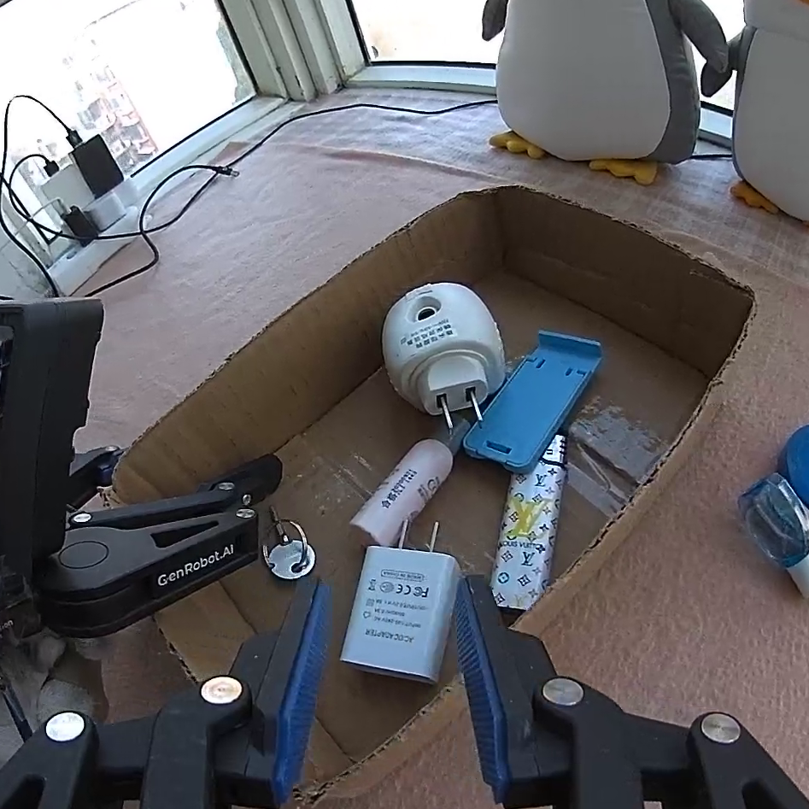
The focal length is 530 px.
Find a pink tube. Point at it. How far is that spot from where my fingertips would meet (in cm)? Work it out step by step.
Where the fingertips would meet: pixel (395, 600), depth ≈ 12.9 cm
Pink tube: pixel (401, 493), depth ≈ 21.6 cm
Forward = object depth − fingertip depth = 21.6 − 12.9 = 8.7 cm
Right of the fingertips ≈ 0.3 cm
Down from the fingertips ≈ -2.1 cm
Total distance = √(forward² + right² + down²) = √(8.7² + 0.3² + (-2.1)²) = 9.0 cm
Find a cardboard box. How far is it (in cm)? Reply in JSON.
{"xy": [646, 493], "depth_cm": 15.4}
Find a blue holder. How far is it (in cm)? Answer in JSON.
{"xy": [533, 399], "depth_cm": 23.4}
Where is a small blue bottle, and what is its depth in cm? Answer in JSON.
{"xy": [777, 528], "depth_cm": 16.8}
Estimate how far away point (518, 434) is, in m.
0.225
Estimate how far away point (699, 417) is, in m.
0.158
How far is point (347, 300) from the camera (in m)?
0.255
